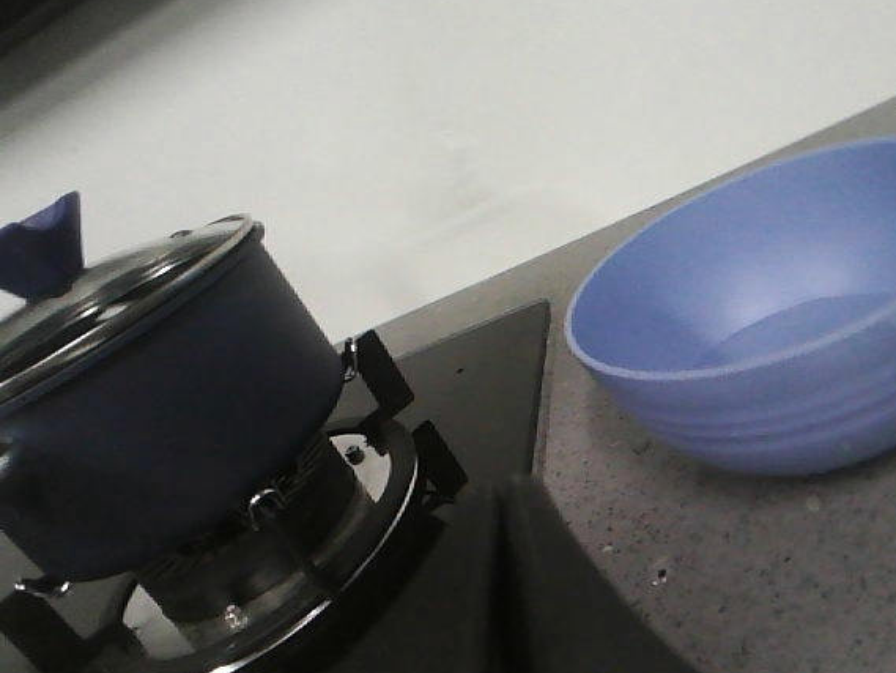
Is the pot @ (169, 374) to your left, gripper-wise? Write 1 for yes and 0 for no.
1
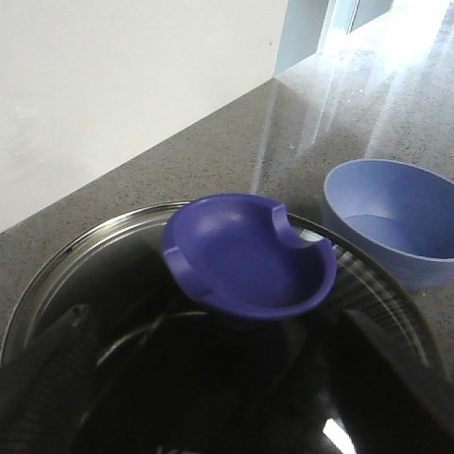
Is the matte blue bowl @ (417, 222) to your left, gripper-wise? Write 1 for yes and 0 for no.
0
